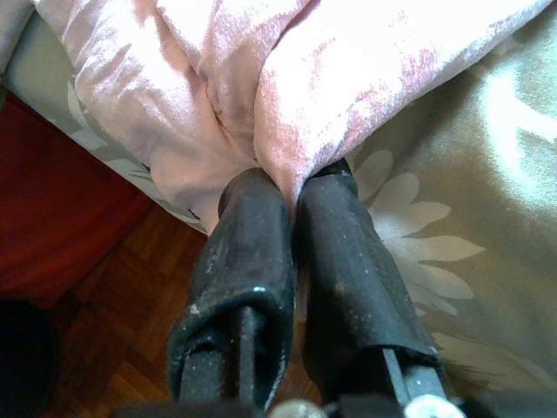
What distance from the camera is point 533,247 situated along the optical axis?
4.02 inches

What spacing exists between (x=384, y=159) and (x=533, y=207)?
44 mm

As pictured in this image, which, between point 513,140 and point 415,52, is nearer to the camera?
point 415,52

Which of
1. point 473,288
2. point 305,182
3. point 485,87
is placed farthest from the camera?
point 473,288

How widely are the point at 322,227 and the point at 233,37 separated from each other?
52 millimetres

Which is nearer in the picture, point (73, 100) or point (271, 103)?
point (271, 103)

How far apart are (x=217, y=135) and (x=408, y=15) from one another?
0.188 ft

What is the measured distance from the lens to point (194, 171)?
0.115m

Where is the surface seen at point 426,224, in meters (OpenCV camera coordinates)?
(0.051, 0.006, 0.117)

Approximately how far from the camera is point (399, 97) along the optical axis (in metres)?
0.076

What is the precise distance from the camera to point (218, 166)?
10.6 centimetres

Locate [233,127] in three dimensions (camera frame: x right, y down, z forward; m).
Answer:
(-0.012, -0.022, 0.096)

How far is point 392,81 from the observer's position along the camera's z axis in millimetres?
74

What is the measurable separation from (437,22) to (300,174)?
0.148 feet

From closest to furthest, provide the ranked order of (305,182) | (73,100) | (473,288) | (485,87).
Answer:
1. (305,182)
2. (485,87)
3. (473,288)
4. (73,100)

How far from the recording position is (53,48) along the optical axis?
16.1cm

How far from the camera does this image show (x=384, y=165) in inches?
4.56

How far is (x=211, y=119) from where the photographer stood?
102 mm

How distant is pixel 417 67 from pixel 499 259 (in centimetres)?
7.3

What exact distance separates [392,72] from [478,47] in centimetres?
2.5

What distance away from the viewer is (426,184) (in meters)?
0.110

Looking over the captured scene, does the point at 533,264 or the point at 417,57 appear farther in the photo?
the point at 533,264

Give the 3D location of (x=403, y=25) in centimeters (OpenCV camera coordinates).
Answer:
(2.8, -3.9, 7.4)
